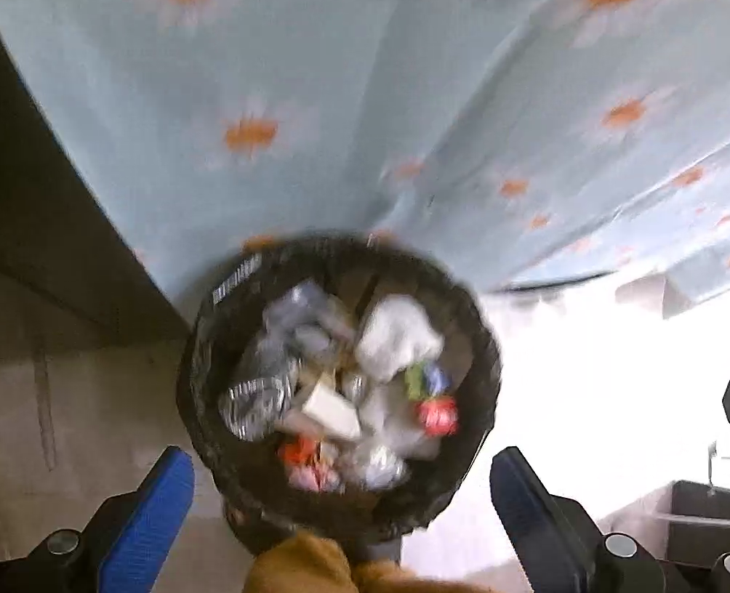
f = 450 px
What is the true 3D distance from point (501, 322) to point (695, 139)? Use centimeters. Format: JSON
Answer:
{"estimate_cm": 81.0}
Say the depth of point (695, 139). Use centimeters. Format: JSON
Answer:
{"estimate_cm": 20.8}
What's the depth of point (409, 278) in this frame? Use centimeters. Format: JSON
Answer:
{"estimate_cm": 38.7}
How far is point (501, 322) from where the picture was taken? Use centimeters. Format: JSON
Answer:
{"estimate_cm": 99.6}
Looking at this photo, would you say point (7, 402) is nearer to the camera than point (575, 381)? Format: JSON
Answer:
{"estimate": true}
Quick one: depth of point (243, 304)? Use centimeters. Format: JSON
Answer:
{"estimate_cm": 34.8}
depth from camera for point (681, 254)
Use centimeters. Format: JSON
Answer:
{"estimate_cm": 55.1}
